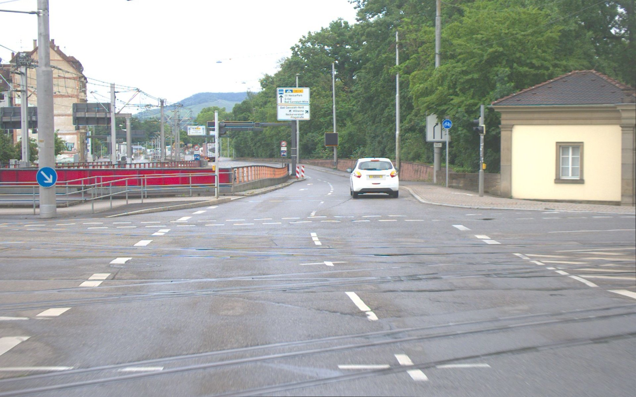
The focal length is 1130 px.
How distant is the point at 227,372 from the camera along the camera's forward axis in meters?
8.71

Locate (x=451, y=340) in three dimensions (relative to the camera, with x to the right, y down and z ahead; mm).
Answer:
(1255, 1346, 10494)

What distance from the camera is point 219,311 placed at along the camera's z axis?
12057mm

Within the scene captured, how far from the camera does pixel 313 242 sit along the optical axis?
2183 cm

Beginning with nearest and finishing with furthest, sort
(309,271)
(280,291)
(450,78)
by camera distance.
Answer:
(280,291) → (309,271) → (450,78)

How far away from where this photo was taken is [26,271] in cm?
1659

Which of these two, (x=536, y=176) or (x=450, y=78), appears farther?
(x=450, y=78)

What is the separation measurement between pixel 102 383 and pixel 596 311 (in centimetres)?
626

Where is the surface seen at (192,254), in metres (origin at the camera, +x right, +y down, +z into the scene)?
(-2.14, 1.04, 19.78)

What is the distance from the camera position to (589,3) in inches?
2383

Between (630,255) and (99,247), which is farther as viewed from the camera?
(99,247)

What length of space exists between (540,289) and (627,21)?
5054 cm

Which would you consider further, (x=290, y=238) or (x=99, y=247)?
(x=290, y=238)

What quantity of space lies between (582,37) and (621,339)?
168 feet

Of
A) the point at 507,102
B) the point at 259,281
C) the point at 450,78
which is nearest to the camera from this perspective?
the point at 259,281

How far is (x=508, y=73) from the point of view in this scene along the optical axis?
53360mm

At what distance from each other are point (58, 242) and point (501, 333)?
12.8 m

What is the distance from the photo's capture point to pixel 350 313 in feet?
39.4

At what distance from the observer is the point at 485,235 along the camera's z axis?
23.4 metres

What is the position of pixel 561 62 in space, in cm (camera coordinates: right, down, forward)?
(1178, -630, 5452)

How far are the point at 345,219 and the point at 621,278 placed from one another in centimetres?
1227

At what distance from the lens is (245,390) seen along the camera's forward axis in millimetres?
8015

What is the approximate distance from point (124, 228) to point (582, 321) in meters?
15.8
